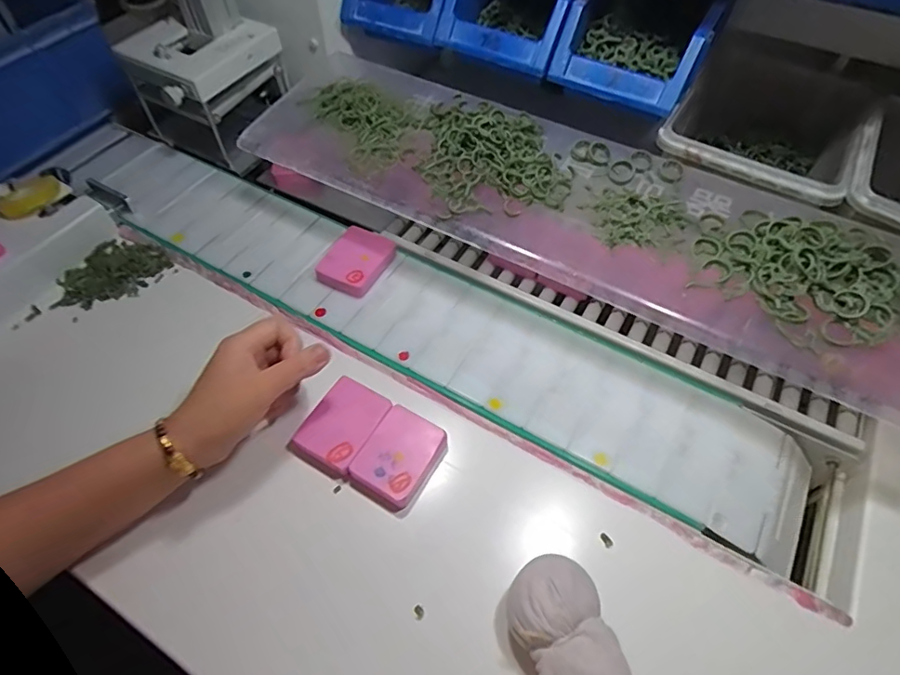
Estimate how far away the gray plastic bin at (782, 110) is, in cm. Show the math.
Edge pixels: (668, 116), (850, 184)
True span ≈ 19.6 cm
Apparent span = sqrt((850 - 668)^2 + (184 - 116)^2) = 194 px
Focal length ≈ 530 px
Distance from the camera = focal length * true span / apparent span = 530 * 19.6 / 194 = 53.5 cm
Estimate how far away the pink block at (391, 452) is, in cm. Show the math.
Edge pixels: (424, 418), (371, 498)
True span ≈ 7.7 cm
Apparent span = sqrt((424 - 371)^2 + (498 - 418)^2) = 96 px
Distance from the camera = focal length * true span / apparent span = 530 * 7.7 / 96 = 42.5 cm
